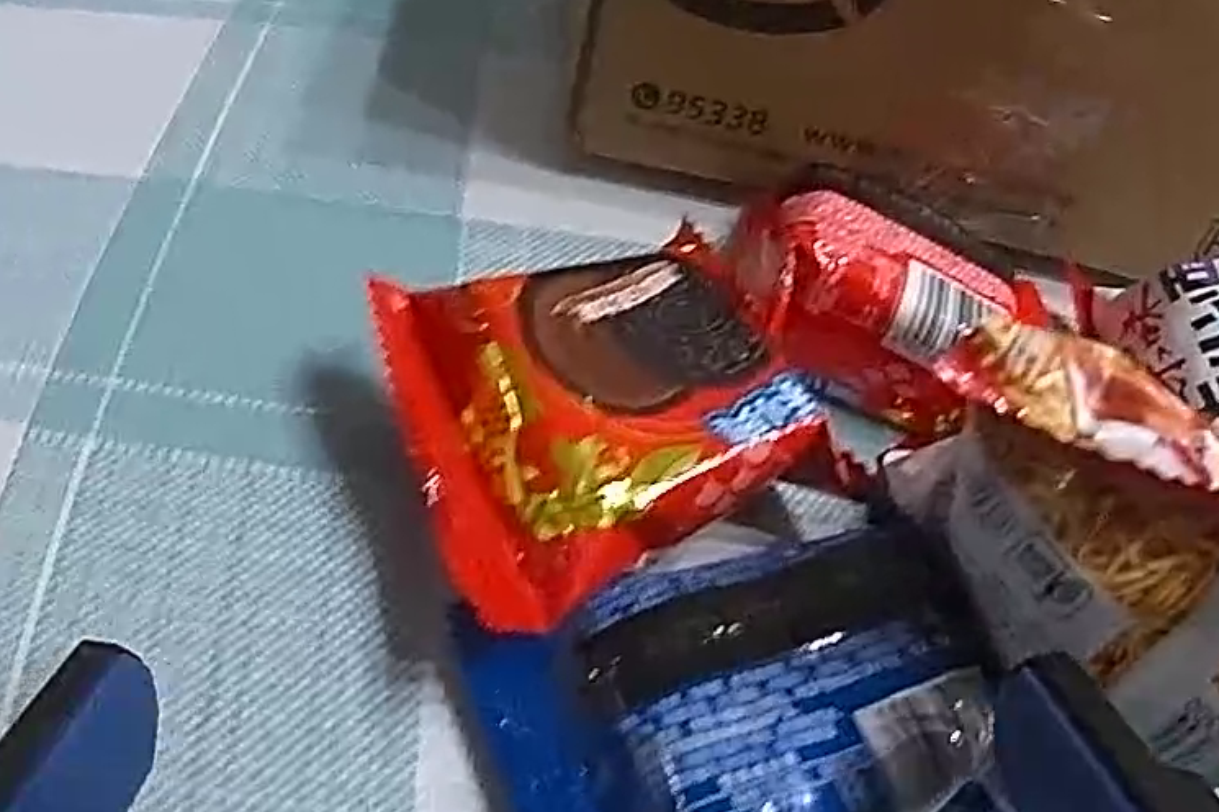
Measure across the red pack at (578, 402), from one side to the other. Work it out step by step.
Actual size ≈ 6.1 cm
Edge pixels: (499, 277), (669, 544)
Size in the image = sqrt((669 - 499)^2 + (544 - 277)^2) = 317 px
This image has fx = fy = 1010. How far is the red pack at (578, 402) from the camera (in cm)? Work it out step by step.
Depth = focal length * actual size / size in the image = 1010 * 6.1 / 317 = 19.4 cm
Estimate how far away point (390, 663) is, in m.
0.18
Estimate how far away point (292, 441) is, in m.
0.21
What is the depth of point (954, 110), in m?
0.27
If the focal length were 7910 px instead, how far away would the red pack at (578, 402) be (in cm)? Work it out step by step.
Depth = focal length * actual size / size in the image = 7910 * 6.1 / 317 = 152.2 cm
